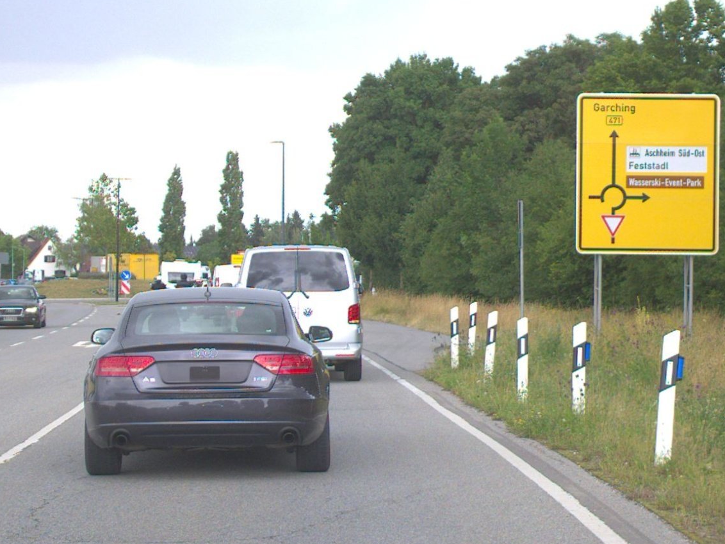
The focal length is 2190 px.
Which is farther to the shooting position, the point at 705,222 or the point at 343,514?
the point at 705,222

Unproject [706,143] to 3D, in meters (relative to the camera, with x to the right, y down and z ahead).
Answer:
(6.32, -2.34, 40.39)

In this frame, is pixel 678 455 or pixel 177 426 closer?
pixel 177 426

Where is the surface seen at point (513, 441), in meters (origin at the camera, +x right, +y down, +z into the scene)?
(1.36, 1.51, 19.61)

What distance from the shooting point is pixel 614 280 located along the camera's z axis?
71.2 m

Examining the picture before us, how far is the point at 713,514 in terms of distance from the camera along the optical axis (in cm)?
1358

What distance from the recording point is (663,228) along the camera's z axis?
40398 mm

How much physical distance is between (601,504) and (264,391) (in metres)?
2.65

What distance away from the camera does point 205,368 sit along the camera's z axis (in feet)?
50.2

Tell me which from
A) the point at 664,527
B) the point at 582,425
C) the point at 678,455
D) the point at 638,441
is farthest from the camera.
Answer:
the point at 582,425

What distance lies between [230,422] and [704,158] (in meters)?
26.3

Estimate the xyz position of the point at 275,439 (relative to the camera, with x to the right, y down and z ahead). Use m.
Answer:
(-0.61, 1.18, 15.49)

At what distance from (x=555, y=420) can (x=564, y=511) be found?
629cm

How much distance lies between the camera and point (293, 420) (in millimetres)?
15437

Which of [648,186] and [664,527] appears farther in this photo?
[648,186]

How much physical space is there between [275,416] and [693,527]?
144 inches

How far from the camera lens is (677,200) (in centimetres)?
4039

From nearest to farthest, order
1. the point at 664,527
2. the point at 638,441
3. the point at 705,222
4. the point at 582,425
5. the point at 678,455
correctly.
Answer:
1. the point at 664,527
2. the point at 678,455
3. the point at 638,441
4. the point at 582,425
5. the point at 705,222

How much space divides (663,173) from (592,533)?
2818cm

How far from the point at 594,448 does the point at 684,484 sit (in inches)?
130

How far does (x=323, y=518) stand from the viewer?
13.4 meters

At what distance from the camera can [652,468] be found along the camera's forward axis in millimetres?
16086

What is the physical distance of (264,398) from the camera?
15.5 m
